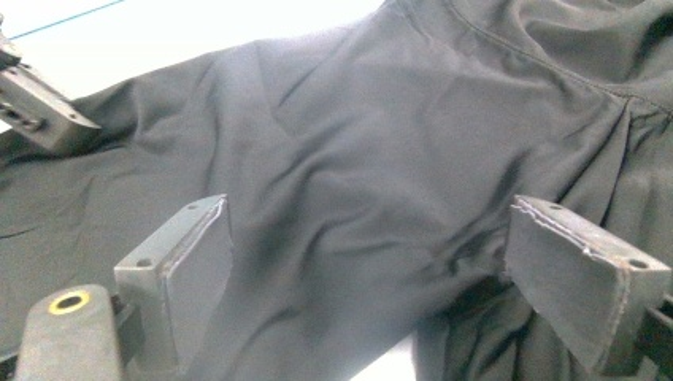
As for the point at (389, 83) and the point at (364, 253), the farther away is the point at (389, 83).
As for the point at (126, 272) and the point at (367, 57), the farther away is the point at (367, 57).
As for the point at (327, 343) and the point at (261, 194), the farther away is the point at (261, 194).
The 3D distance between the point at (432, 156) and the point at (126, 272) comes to 14 centimetres.
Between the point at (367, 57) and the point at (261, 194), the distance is 12 centimetres.
